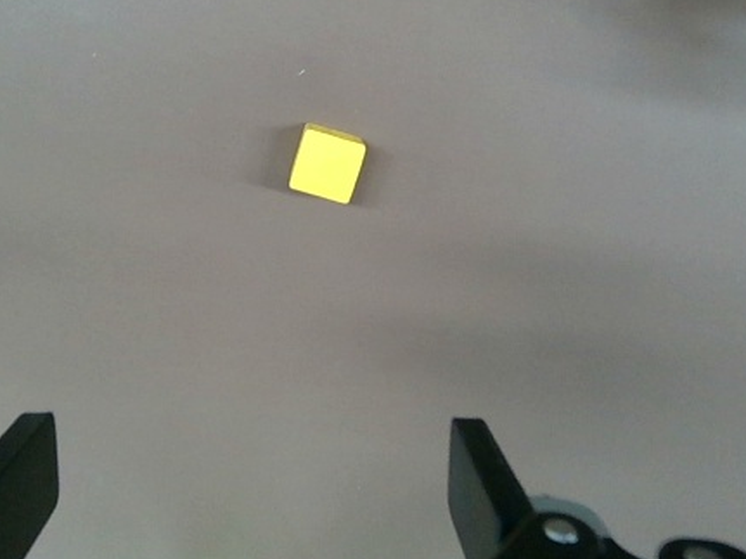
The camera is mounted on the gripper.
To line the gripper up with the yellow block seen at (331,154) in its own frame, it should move 0.04 metres to the right and 0.05 metres up.
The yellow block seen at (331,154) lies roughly 0.37 metres from the fingertips.
